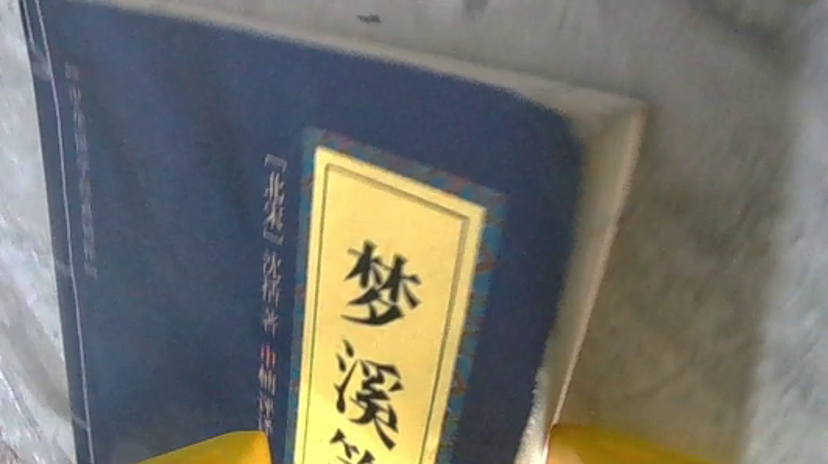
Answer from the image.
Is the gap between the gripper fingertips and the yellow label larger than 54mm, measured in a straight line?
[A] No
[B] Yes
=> A
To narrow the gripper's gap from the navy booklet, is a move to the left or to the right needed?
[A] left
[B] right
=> A
